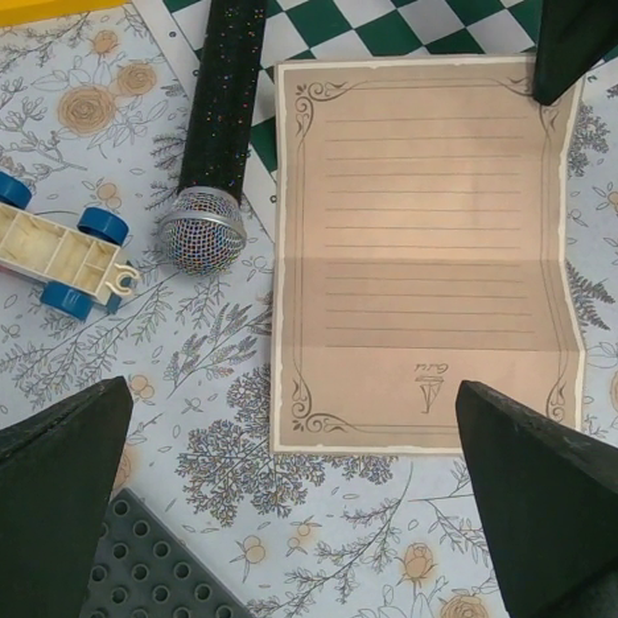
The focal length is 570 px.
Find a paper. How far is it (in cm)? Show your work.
Position in the image: (423, 304)
Edge pixels: (427, 58), (427, 452)
Size in the image = 452 - 58 = 394 px
Actual size ≈ 24.1 cm
Depth = focal length · actual size / size in the image = 570 · 24.1 / 394 = 34.9 cm
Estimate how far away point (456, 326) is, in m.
0.352
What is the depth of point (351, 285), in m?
0.359
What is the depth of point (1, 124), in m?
0.384
